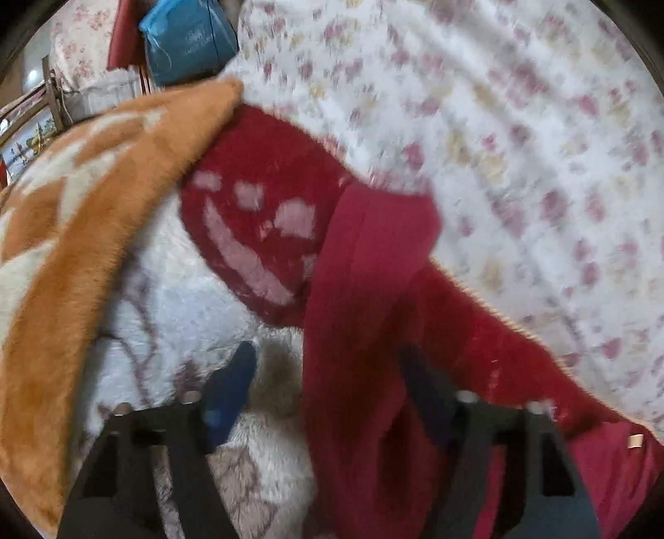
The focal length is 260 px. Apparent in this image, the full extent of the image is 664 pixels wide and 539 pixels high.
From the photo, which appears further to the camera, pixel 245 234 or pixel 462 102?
pixel 462 102

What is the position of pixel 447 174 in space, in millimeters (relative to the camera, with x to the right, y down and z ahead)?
(98, -86, 182)

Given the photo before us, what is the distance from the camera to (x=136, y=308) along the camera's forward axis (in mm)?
98

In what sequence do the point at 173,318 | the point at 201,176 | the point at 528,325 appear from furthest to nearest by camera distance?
the point at 528,325 > the point at 201,176 > the point at 173,318

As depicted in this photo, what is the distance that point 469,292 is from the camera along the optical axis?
7.91 inches

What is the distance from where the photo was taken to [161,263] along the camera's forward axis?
110 millimetres

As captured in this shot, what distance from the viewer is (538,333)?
0.18m

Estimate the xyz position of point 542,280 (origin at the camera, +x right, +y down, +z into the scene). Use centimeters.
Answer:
(18.3, 0.2, 16.2)

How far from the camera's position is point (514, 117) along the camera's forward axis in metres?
0.14

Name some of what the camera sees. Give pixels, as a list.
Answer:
- blue bag (191, 37)

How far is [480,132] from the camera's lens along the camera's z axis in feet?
0.52

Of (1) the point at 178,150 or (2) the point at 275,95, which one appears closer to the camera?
(1) the point at 178,150

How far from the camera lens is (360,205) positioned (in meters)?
0.17

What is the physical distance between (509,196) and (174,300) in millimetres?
241

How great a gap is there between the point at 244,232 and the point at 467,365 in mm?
181

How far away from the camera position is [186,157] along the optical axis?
12.4cm

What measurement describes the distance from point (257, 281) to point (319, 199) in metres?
0.07

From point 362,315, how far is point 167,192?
13.3cm
